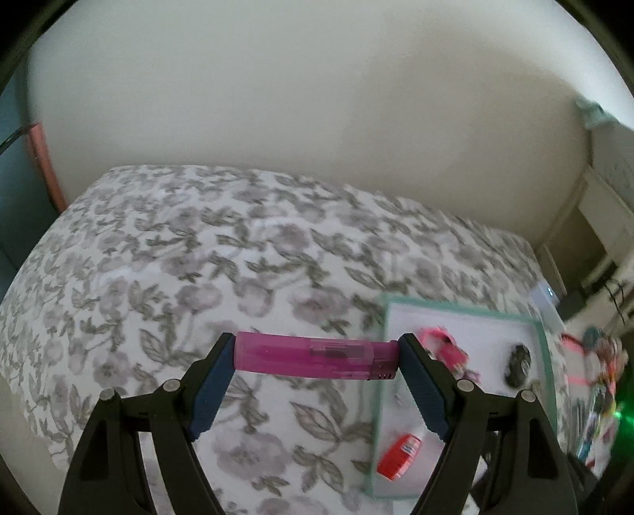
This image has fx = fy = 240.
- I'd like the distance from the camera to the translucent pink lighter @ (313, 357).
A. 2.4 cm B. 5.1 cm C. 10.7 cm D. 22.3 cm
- C. 10.7 cm
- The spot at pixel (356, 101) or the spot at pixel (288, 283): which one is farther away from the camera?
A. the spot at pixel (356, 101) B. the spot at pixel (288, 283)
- A. the spot at pixel (356, 101)
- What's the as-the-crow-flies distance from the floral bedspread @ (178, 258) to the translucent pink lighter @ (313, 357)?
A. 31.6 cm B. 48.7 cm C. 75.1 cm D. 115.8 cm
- A. 31.6 cm
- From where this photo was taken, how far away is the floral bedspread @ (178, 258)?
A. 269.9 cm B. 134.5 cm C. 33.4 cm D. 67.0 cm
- C. 33.4 cm
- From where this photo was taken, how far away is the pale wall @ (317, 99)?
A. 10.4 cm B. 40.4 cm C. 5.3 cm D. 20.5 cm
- B. 40.4 cm
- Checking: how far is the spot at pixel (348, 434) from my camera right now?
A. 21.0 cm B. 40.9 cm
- A. 21.0 cm
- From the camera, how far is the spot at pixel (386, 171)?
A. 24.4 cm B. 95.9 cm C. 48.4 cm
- C. 48.4 cm
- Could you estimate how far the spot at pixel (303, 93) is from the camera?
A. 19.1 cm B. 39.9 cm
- B. 39.9 cm
